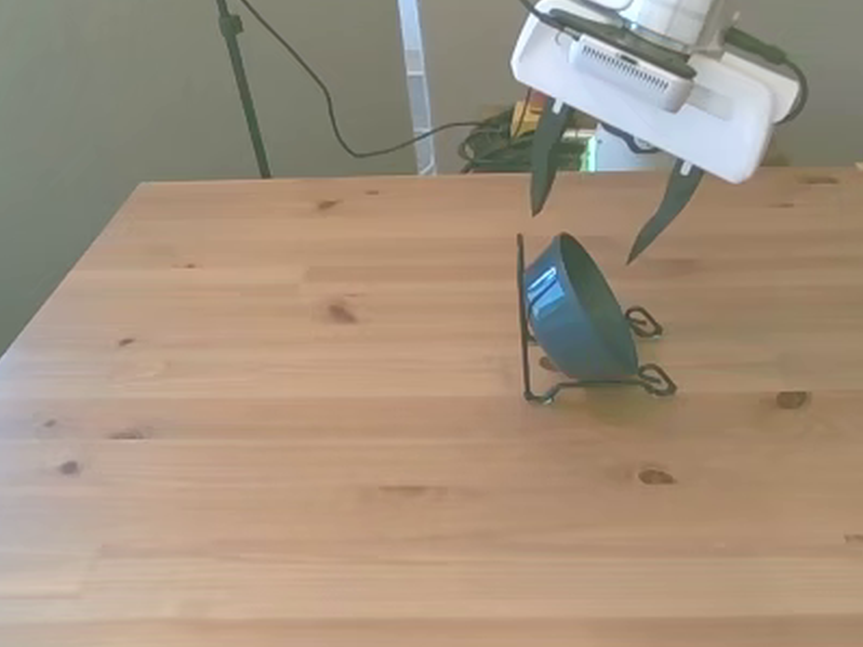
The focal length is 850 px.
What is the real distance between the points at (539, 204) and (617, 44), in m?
0.145
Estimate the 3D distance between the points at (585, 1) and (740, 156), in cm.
15.4
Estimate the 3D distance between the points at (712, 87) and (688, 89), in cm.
1.7
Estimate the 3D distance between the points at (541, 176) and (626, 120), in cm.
8.7
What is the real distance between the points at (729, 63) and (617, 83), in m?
0.081
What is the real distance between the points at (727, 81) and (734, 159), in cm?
5.5
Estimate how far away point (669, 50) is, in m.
0.583
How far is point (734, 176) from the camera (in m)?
0.599
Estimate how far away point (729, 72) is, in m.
0.579
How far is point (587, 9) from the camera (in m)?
0.598
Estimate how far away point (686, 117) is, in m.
0.600
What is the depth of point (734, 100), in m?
0.585
